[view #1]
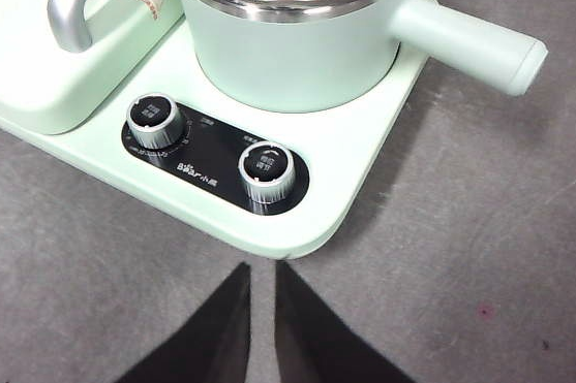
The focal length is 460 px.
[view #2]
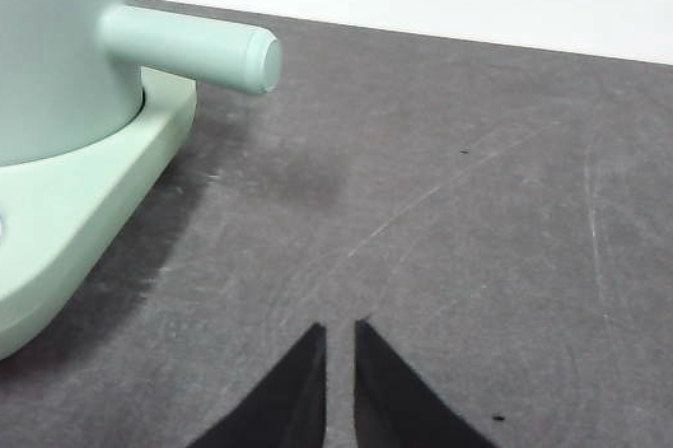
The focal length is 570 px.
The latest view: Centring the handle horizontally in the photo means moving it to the right.
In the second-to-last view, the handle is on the right.
